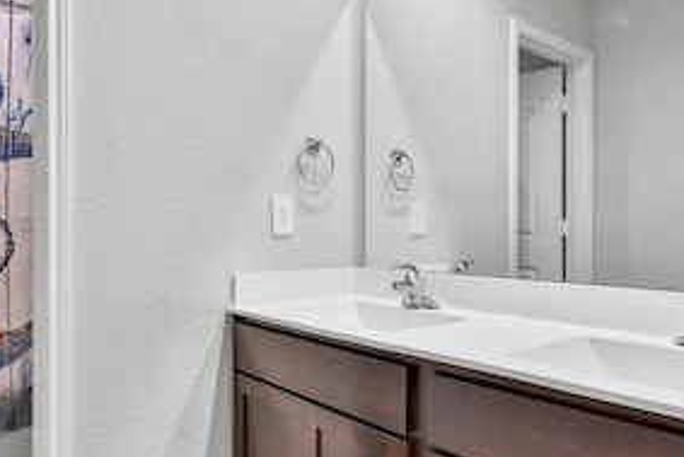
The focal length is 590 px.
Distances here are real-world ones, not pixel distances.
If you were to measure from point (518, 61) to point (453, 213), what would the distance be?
1.62 feet

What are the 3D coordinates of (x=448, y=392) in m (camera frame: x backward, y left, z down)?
(-1.16, -0.20, 0.32)

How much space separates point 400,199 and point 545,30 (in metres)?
0.69

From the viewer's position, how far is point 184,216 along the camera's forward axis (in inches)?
67.2

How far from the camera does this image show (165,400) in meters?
1.67

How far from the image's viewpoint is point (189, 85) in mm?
1708

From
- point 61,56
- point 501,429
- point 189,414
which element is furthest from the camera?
point 189,414

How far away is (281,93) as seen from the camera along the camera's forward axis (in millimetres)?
1927

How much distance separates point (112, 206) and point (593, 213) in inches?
50.0

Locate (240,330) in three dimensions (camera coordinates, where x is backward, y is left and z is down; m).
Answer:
(-1.79, 0.32, 0.31)

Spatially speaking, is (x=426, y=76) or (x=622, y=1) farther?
(x=426, y=76)

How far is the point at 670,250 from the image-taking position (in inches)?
54.8

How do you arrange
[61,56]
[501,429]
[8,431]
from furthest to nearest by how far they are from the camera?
[8,431] → [61,56] → [501,429]

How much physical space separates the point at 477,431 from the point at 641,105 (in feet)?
2.93

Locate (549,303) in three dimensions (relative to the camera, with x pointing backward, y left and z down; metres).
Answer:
(-1.58, -0.55, 0.20)

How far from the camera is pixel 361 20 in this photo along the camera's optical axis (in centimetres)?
216

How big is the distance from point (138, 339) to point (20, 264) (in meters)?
1.09

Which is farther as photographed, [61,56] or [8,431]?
[8,431]

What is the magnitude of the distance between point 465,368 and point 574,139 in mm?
790

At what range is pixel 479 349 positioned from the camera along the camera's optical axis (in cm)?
121

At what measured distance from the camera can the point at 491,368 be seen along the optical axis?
41.7 inches

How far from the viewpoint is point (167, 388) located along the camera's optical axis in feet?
5.51

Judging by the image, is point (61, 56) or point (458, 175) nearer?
point (61, 56)
